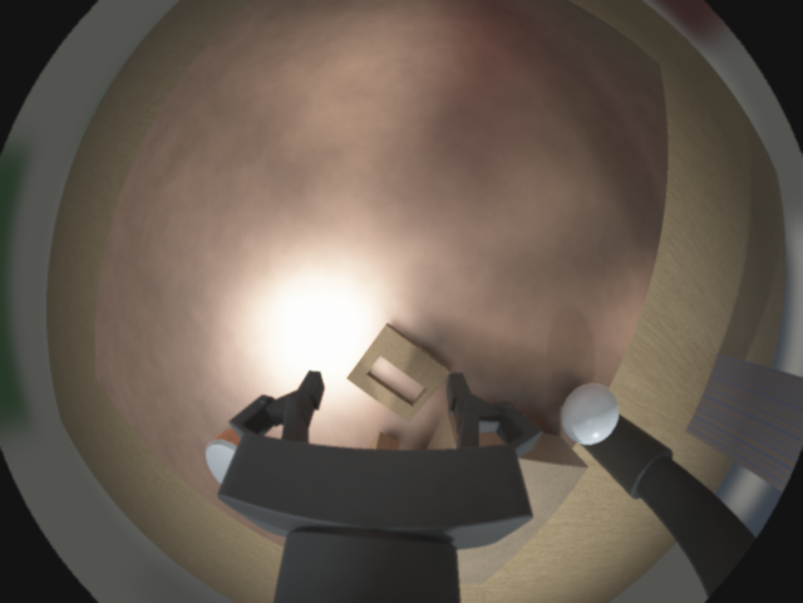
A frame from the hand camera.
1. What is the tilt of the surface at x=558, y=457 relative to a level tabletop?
89°
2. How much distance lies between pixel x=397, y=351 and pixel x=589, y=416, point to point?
0.171 m
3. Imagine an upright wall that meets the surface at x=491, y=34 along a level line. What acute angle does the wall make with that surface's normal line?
0°
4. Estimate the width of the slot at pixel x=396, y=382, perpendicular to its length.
0.020 m
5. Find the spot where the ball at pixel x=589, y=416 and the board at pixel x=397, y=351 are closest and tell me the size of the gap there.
0.112 m
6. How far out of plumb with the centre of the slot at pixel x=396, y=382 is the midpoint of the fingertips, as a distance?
0.029 m
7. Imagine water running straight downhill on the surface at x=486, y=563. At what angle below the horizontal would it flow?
0°
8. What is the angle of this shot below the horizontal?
85°
